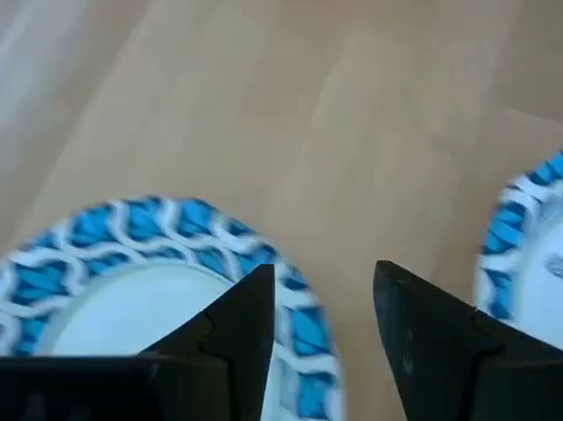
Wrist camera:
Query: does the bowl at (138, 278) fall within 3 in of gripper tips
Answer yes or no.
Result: No
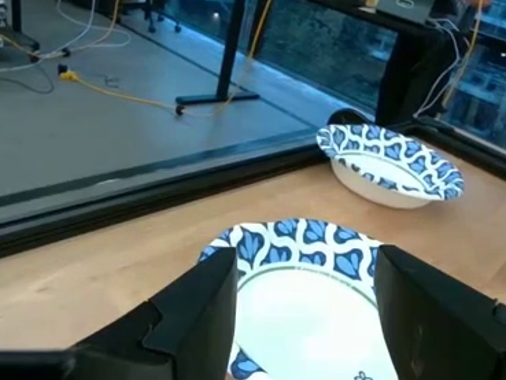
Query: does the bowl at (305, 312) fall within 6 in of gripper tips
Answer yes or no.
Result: No
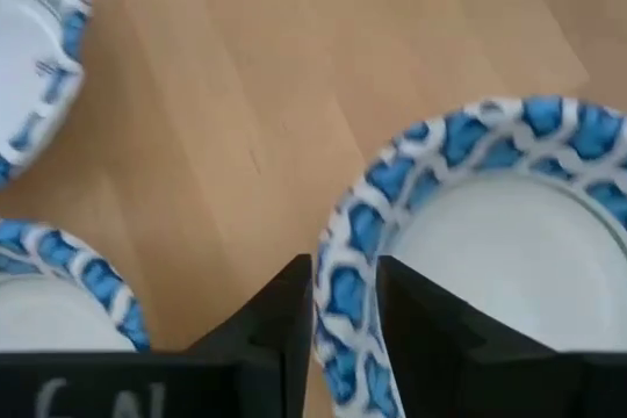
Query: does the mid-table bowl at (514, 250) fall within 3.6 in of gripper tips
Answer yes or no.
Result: No
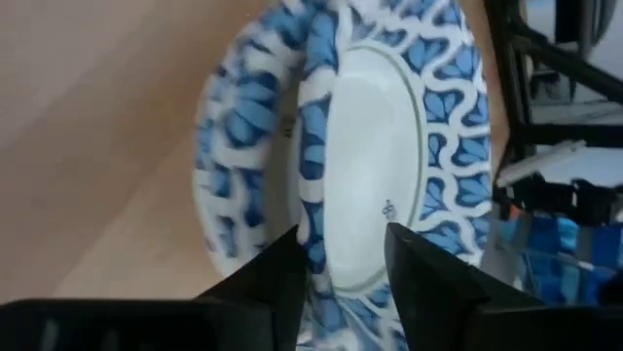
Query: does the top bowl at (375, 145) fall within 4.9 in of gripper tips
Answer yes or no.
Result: Yes
